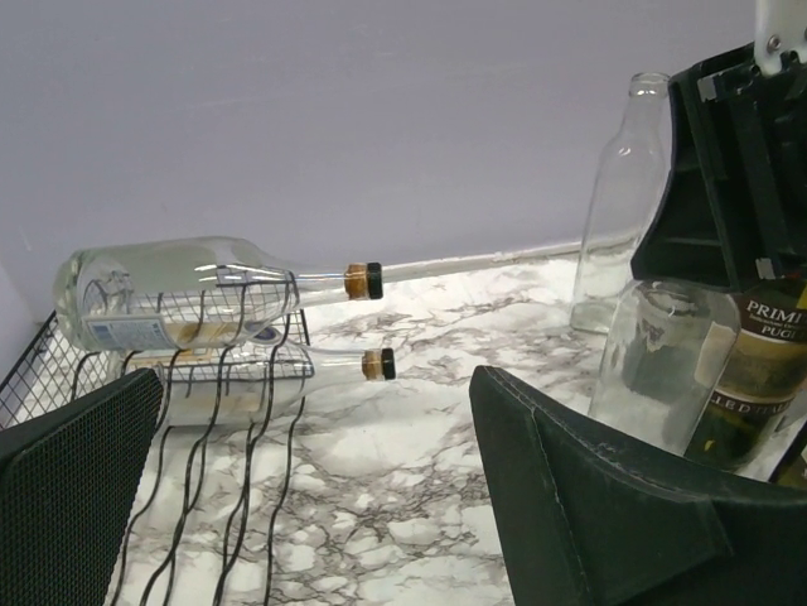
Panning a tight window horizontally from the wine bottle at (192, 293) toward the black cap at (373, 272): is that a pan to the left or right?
Right.
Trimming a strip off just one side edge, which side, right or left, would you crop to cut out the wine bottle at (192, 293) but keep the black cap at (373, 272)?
Left.
